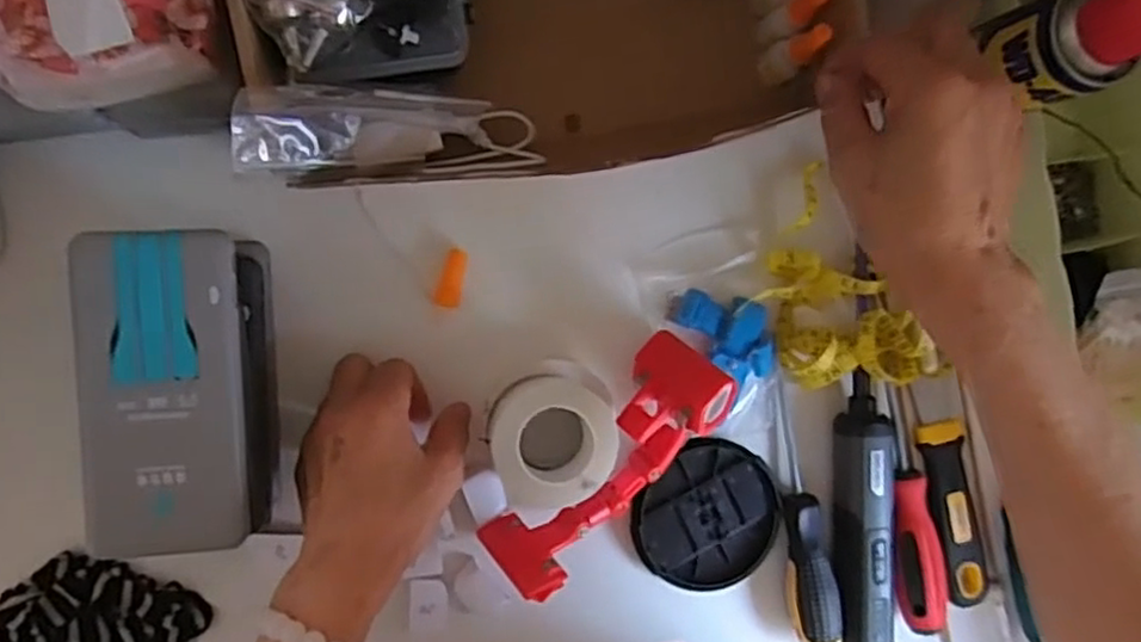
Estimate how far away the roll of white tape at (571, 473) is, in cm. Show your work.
Opposite edges: (553, 375), (553, 510)
Actual size parallel to the image plane ≈ 7.4 cm
Apparent size = 510 - 375 = 135 px
Focal length ≈ 800 px
Distance = focal length × actual size / apparent size = 800 × 7.4 / 135 = 43.9 cm
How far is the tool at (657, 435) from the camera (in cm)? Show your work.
Opposite edges: (707, 358), (509, 580)
Actual size parallel to the image plane ≈ 16.6 cm
Apparent size = √((707 - 509)² + (580 - 358)²) = 297 px
Distance = focal length × actual size / apparent size = 800 × 16.6 / 297 = 44.7 cm
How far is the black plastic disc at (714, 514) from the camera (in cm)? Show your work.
Opposite edges: (706, 437), (706, 592)
Actual size parallel to the image plane ≈ 9.3 cm
Apparent size = 592 - 437 = 155 px
Distance = focal length × actual size / apparent size = 800 × 9.3 / 155 = 48.0 cm
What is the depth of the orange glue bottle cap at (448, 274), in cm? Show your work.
Opposite edges: (455, 247), (445, 308)
Actual size parallel to the image plane ≈ 3.5 cm
Apparent size = √((455 - 445)² + (308 - 247)²) = 62 px
Distance = focal length × actual size / apparent size = 800 × 3.5 / 62 = 45.2 cm
